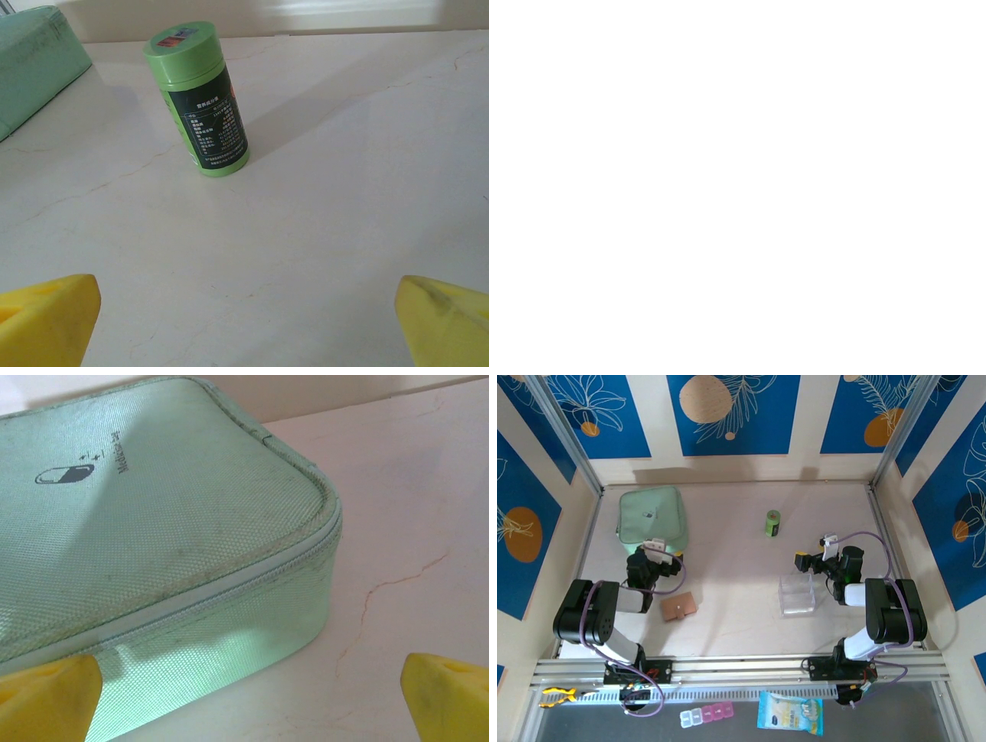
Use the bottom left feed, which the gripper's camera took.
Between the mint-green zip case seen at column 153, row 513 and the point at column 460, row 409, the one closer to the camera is the mint-green zip case seen at column 153, row 513.
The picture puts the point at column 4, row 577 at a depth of 11.2 cm.
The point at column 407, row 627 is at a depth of 17.8 cm.
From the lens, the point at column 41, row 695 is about 7.0 cm away.
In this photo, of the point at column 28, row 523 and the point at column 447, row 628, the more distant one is the point at column 447, row 628.
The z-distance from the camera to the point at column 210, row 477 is 14.2 cm.
